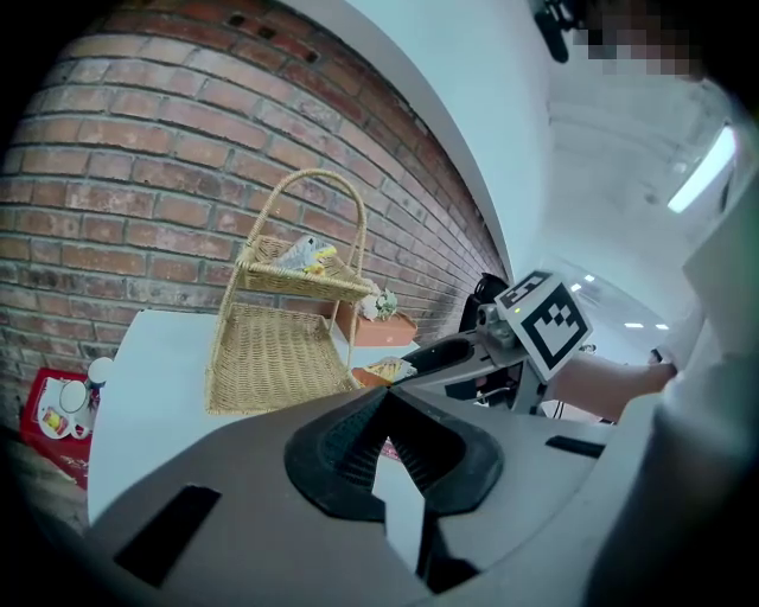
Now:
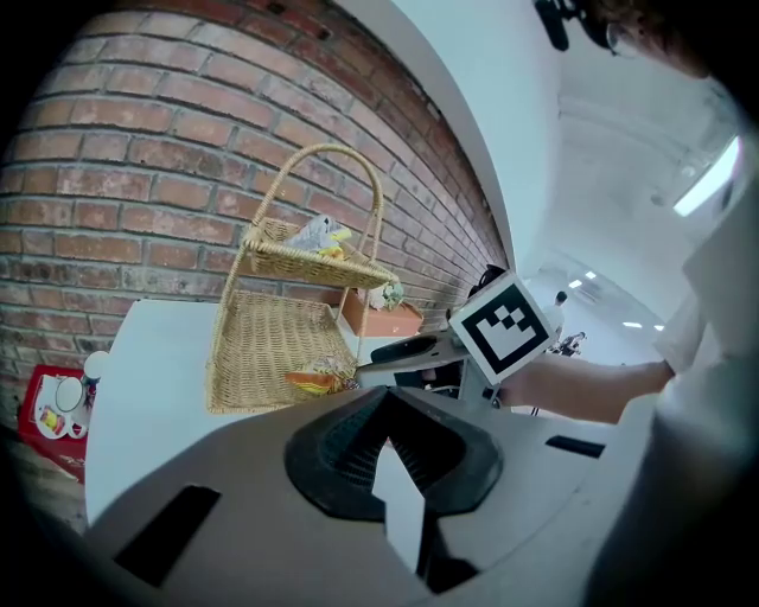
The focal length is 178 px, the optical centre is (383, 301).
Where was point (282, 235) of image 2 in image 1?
[277, 251]
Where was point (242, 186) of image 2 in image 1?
[239, 205]
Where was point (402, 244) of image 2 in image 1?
[395, 256]
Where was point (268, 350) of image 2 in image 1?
[264, 359]
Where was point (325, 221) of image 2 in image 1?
[309, 241]
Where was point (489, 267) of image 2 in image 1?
[484, 275]
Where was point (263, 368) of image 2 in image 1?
[259, 375]
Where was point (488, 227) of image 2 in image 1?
[482, 236]
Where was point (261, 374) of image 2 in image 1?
[257, 381]
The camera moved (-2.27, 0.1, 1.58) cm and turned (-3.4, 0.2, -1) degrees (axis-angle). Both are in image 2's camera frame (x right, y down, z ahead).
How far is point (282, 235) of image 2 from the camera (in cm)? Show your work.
Same point in image 1: (277, 251)
Lens distortion: too large to triangulate
Depth ≈ 26.3 cm
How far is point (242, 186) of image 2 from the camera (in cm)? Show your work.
Same point in image 1: (239, 205)
Lens distortion: too large to triangulate
Depth ≈ 24.7 cm
